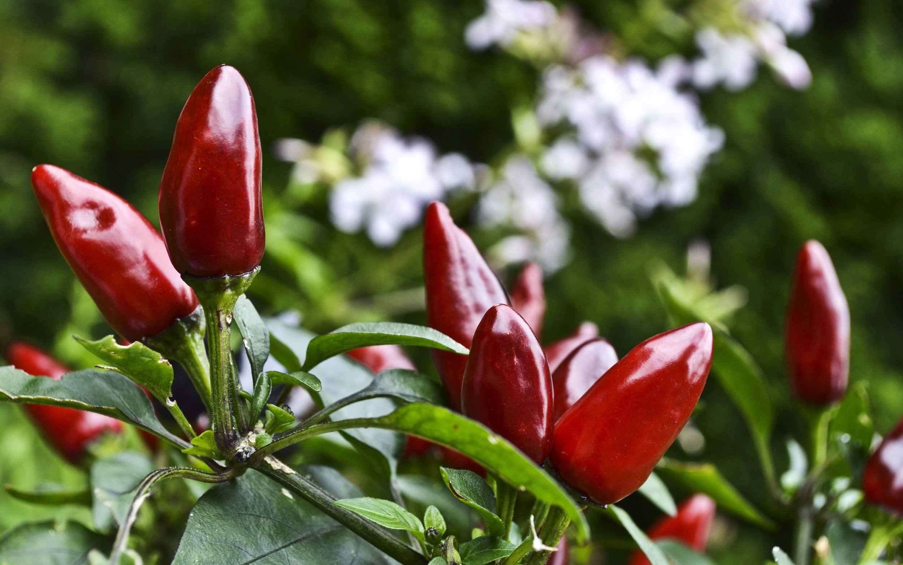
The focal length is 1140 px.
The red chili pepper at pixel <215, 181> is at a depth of 7 inches.
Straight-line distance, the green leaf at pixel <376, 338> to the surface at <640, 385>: 2 inches.
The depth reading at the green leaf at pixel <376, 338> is 8 inches.
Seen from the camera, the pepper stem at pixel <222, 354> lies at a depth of 7 inches.
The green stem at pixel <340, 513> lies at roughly 8 inches from the camera.
